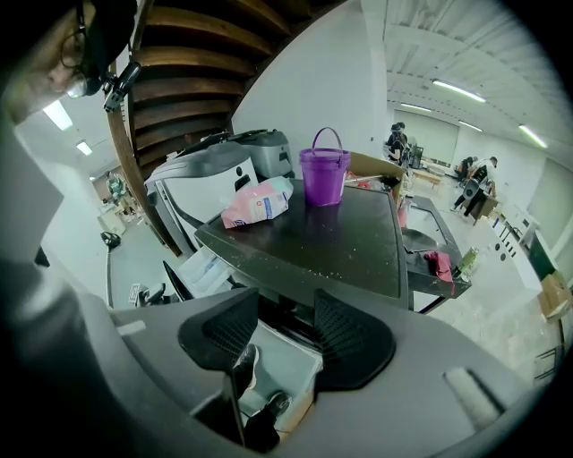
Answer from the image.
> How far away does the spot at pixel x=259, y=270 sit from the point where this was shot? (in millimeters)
About 274 mm from the camera.
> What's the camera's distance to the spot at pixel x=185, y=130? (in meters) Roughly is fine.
Roughly 1.13 m.
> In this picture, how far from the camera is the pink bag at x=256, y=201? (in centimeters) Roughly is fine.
Around 37 cm.
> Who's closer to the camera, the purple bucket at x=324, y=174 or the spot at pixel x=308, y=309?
The spot at pixel x=308, y=309 is closer to the camera.
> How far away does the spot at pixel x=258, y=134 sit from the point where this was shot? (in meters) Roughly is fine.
Looks like 1.05 m.
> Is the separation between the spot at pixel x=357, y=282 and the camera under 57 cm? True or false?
True
